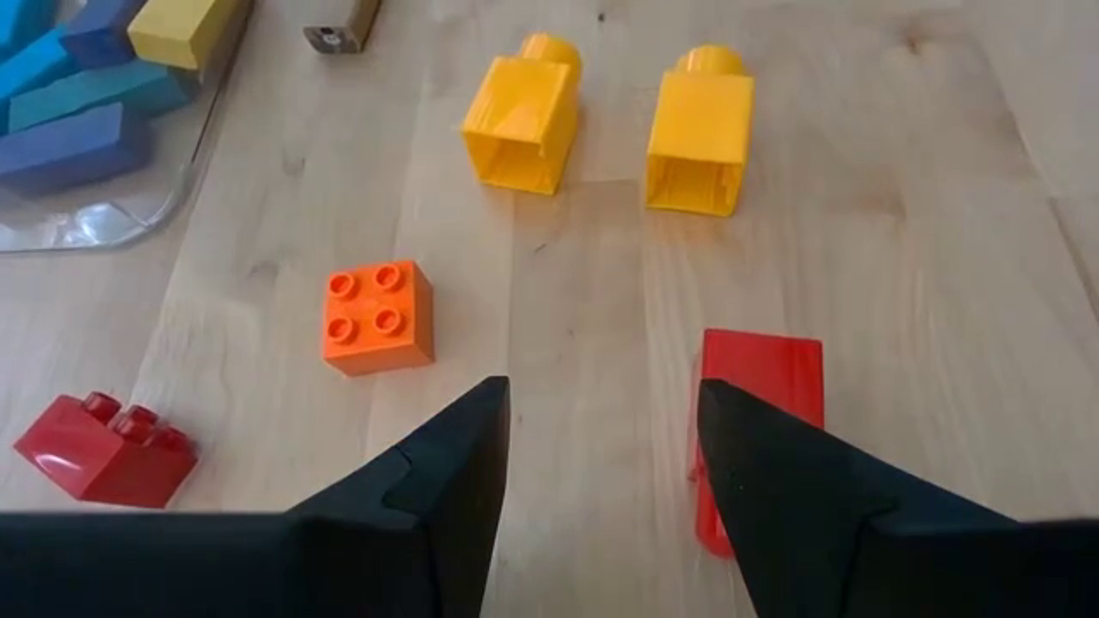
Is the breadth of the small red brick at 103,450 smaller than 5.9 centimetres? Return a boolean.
True
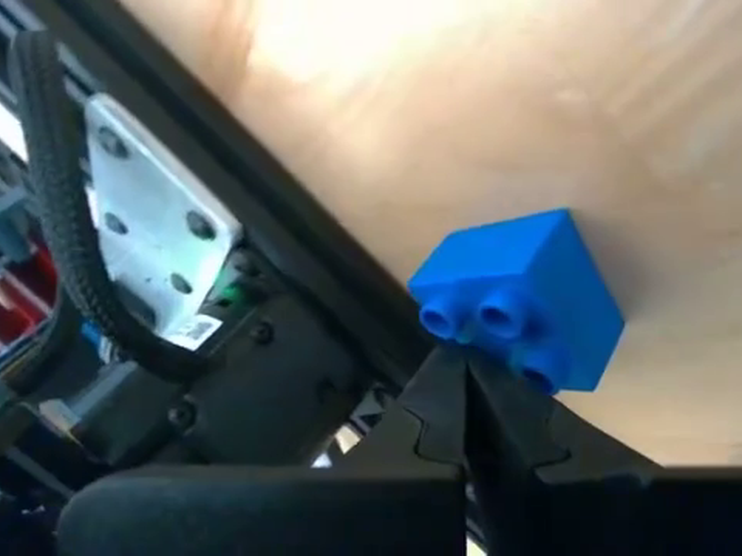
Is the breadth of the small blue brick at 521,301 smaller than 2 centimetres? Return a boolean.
False
